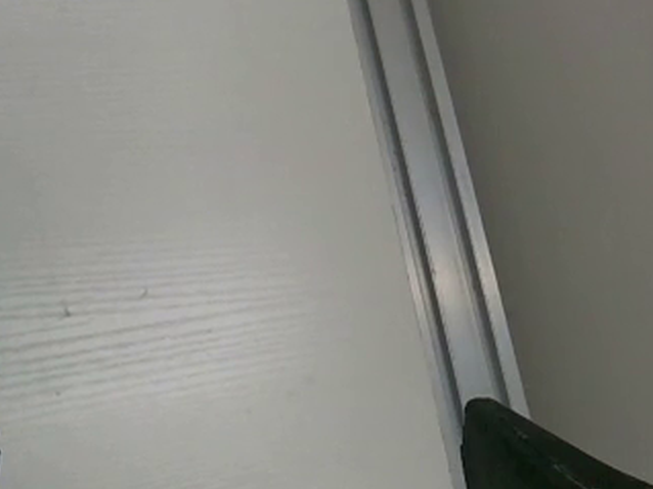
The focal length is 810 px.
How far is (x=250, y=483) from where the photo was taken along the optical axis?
0.367m

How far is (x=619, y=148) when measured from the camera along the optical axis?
0.404 m

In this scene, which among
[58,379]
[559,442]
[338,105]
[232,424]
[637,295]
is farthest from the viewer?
[338,105]

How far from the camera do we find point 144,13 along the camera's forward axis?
1.395 ft

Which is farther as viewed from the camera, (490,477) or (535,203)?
(535,203)

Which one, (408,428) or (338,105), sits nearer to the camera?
(408,428)

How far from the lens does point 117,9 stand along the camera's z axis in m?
0.420

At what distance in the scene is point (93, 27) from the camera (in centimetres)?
41.2

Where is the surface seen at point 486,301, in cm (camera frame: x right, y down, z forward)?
(8.7, 3.2, 45.5)

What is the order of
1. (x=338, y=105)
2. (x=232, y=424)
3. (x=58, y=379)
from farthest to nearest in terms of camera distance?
(x=338, y=105) > (x=232, y=424) > (x=58, y=379)

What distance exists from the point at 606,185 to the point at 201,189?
7.84 inches

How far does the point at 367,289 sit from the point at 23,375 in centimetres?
17.6

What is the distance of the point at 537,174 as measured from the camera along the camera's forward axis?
1.495 feet

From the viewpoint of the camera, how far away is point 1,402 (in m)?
0.339

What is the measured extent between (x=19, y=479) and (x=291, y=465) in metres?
0.124

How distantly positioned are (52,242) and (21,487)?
113 millimetres

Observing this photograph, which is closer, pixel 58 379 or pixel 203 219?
pixel 58 379

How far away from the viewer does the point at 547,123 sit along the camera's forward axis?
0.446 m

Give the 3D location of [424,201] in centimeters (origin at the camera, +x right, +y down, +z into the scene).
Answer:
(5.3, -2.3, 45.8)

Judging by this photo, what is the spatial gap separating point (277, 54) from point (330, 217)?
96 millimetres

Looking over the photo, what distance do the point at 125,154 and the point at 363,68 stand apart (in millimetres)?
149

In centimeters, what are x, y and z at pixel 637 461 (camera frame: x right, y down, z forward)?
(15.2, 10.7, 40.1)

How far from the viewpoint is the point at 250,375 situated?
0.384 meters
